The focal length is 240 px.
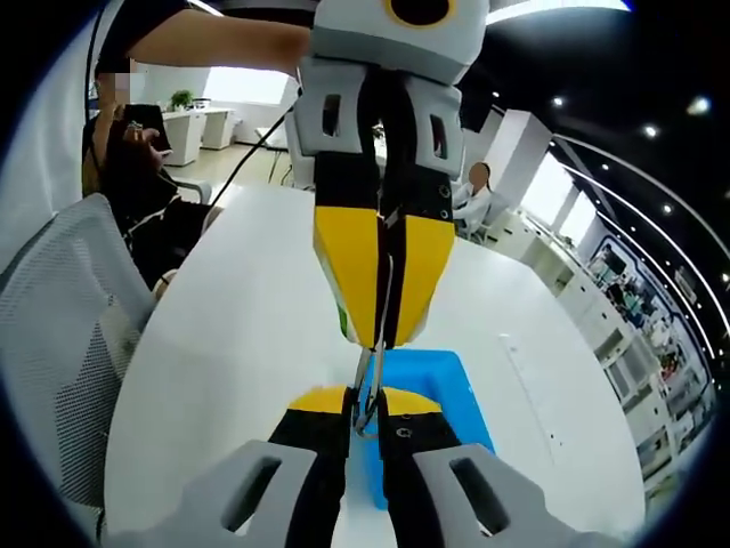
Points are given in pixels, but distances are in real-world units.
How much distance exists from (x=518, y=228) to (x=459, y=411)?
335.3 cm

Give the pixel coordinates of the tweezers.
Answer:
(373,370)

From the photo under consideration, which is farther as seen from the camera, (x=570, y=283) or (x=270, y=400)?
(x=570, y=283)

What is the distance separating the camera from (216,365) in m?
0.204

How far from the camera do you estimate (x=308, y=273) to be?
14.74 inches

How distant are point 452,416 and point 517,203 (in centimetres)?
463.2

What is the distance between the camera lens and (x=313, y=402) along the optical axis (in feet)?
0.281

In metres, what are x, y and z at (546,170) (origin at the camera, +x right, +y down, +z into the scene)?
(3.681, -2.224, 3.530)

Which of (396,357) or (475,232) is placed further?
(475,232)

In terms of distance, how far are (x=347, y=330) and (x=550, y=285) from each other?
143.24 inches

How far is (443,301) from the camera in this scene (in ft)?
1.475

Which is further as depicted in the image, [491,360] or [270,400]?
[491,360]

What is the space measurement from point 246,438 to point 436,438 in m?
0.188

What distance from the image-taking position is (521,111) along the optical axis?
8.933 feet

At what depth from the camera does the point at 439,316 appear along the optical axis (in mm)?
409

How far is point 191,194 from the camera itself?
1505mm

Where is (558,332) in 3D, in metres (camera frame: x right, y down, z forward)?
(0.592, 0.164, 0.559)

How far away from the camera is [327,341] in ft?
0.944
